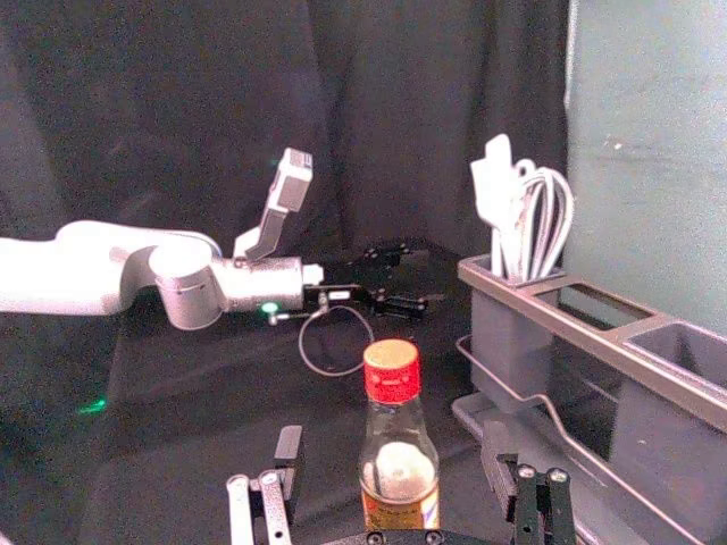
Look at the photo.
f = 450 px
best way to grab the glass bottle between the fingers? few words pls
Grip its body gently, keep upright
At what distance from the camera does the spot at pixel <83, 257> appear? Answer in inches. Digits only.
17.0
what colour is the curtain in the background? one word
Black
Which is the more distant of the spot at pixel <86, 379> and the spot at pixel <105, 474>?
spot at pixel <86, 379>
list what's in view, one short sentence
A bottle, a white robot arm with a black gripper, a utensil holder with white utensils, a dark curtain and the gripper fingers in front.
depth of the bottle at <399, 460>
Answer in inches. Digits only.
9.2
